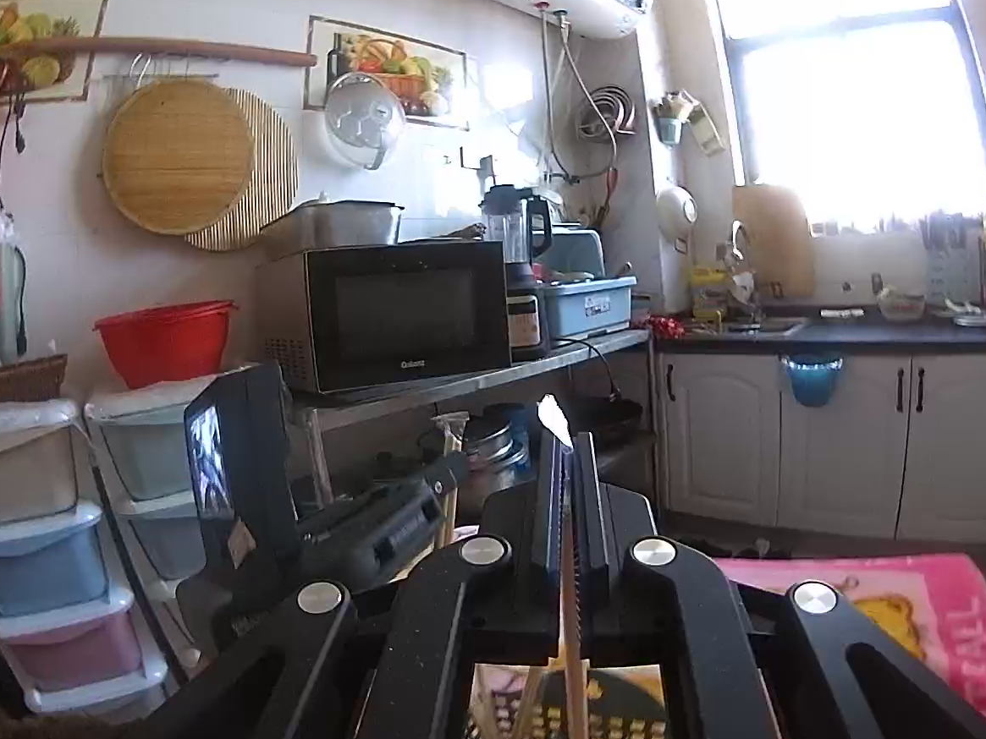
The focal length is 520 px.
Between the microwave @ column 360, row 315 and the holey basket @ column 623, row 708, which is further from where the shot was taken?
The microwave
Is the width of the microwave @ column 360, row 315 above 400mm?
No
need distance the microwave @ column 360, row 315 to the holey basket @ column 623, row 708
Around 789mm
